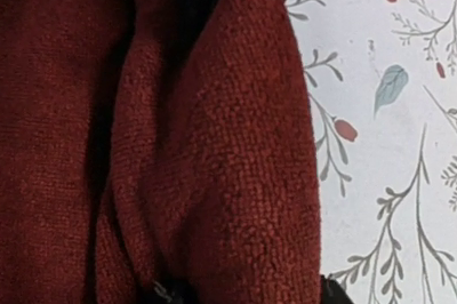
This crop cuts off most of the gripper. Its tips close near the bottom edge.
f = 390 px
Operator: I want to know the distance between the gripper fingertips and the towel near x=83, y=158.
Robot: 6.0 cm
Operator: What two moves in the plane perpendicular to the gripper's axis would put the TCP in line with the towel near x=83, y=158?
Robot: left 4.8 cm, up 2.7 cm
